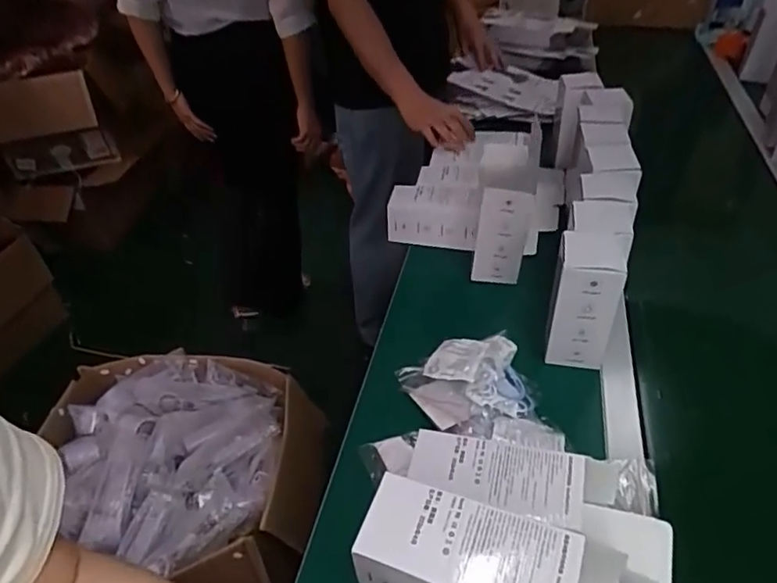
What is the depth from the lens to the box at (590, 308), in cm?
71.9
